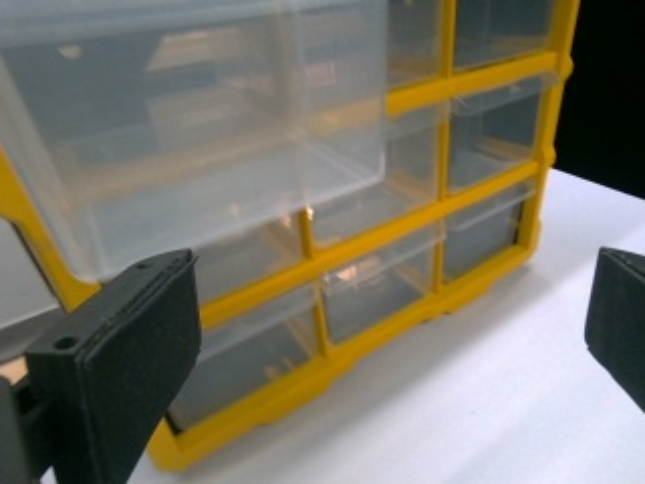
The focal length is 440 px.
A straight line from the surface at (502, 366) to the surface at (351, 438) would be 137 mm long.
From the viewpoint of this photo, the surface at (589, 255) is 456 mm away.
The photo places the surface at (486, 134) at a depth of 340 mm.
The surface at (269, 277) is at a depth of 281 mm.
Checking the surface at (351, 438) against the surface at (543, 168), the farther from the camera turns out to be the surface at (543, 168).
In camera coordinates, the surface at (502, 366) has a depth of 348 mm.
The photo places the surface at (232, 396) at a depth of 315 mm.
